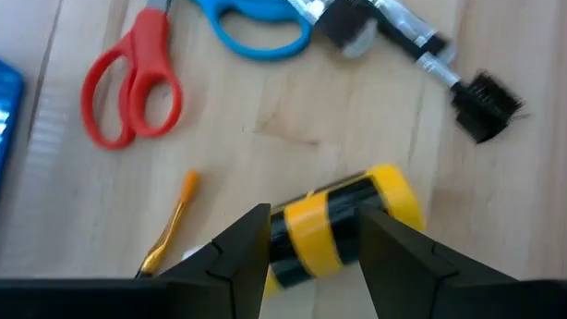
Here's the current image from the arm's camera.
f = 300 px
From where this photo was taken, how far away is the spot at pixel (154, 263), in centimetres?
14.9 cm
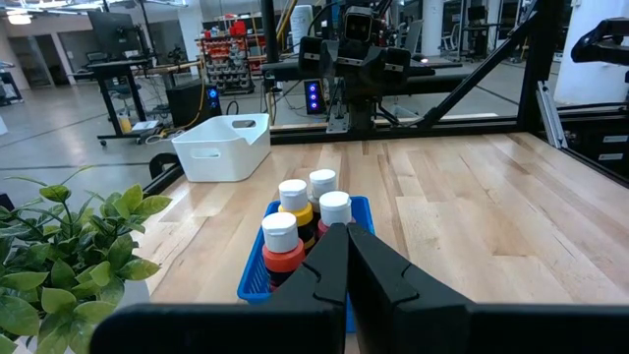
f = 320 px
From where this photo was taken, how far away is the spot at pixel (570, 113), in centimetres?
70.3 cm
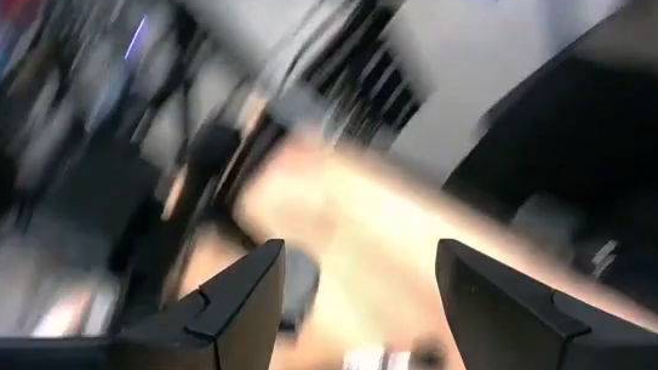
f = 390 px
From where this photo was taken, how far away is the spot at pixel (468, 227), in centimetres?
37.7 cm
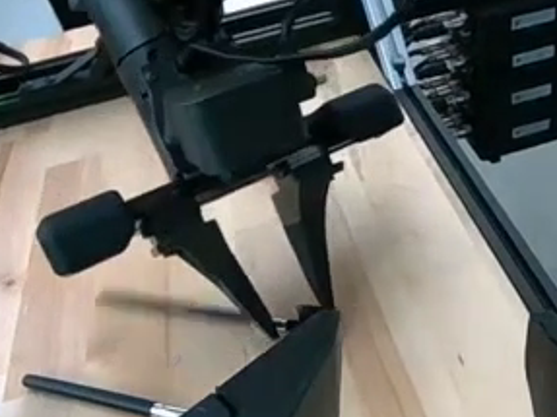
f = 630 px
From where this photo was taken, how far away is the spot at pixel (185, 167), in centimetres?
30.6 cm
